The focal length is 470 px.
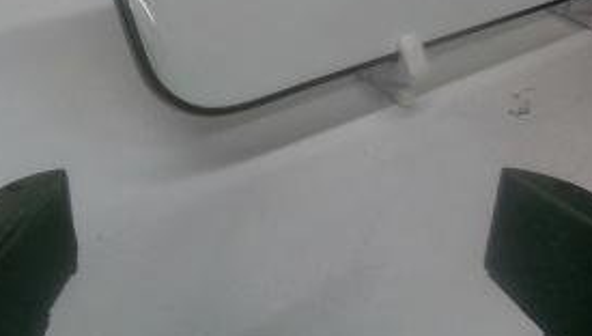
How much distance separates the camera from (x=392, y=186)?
21.1 centimetres

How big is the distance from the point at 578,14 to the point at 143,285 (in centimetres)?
32.8

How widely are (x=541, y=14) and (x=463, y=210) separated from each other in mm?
201

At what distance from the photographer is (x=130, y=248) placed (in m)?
0.172

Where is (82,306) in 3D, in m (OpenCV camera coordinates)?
(-0.074, 0.048, 0.154)

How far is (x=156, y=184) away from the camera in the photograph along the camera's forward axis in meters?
0.196

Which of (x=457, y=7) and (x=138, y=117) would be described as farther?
(x=457, y=7)

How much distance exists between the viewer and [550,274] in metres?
0.088

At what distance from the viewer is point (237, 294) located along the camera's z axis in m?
0.167

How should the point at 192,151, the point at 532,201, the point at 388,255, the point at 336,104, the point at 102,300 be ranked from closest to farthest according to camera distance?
the point at 532,201 < the point at 102,300 < the point at 388,255 < the point at 192,151 < the point at 336,104

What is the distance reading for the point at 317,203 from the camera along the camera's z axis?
7.86 inches

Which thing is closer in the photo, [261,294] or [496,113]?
[261,294]

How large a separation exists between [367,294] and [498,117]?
5.22 inches

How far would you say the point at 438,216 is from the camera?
8.00 inches

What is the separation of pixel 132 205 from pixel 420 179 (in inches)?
4.96

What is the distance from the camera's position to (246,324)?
15.9 centimetres

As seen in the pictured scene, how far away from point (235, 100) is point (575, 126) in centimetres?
17.7

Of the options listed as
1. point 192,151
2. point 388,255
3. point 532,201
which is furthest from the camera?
point 192,151

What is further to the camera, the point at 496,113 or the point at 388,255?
the point at 496,113

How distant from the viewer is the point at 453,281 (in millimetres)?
183

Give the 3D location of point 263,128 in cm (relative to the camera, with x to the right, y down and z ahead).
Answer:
(-1.6, -1.9, 22.8)

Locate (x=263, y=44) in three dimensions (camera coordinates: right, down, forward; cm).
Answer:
(-1.4, -5.3, 19.8)

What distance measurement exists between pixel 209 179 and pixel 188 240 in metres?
0.032
